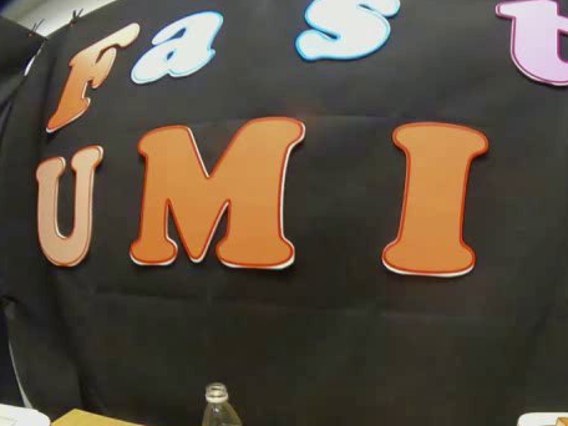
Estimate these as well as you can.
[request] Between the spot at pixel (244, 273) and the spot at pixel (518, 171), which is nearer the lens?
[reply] The spot at pixel (518, 171).
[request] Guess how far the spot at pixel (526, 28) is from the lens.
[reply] 65 centimeters.
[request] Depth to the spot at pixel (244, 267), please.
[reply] 74 centimeters.
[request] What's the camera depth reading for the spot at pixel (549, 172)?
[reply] 60 centimeters.
